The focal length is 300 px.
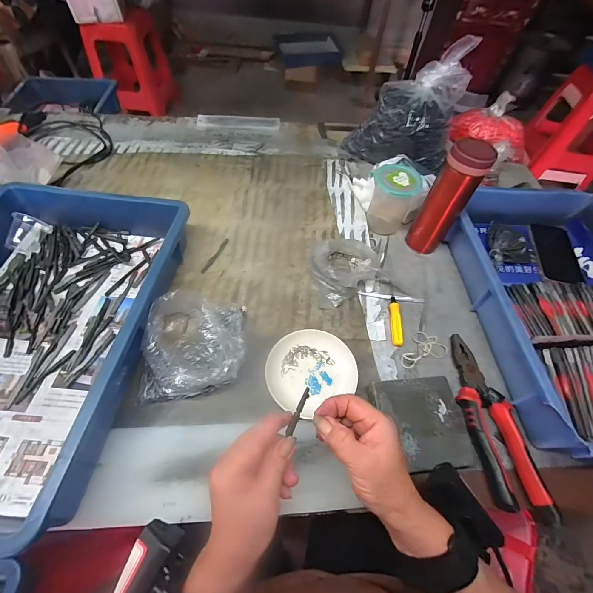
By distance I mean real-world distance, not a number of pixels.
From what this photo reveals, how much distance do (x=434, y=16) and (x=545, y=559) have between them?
2849mm

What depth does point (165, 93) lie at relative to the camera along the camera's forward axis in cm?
174.1

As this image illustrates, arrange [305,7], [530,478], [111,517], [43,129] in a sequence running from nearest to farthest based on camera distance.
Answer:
[111,517] → [530,478] → [43,129] → [305,7]

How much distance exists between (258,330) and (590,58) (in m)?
2.15

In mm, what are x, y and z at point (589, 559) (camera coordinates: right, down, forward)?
(883, 792, 915)

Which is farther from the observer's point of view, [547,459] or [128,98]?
[128,98]

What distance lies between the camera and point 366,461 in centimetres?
24.7

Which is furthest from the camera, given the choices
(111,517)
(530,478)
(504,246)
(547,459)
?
(504,246)

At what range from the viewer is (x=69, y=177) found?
0.58 metres

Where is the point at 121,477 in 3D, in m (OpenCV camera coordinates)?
(-0.188, 0.195, 0.327)

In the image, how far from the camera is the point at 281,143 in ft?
2.34

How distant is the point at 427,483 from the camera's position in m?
0.30

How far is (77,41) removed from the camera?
165.6 centimetres

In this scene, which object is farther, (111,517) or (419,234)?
(419,234)

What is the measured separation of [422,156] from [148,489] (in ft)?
2.34

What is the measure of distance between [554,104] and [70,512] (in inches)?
99.29

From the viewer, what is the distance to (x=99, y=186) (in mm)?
595

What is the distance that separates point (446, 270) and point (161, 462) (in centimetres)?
51.8

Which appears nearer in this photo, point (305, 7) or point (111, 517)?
point (111, 517)

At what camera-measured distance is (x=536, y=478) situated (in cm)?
34.1

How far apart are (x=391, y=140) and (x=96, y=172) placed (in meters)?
0.61

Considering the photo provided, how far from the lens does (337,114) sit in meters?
2.34

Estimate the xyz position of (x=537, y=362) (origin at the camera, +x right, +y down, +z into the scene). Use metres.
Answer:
(0.292, 0.080, 0.369)
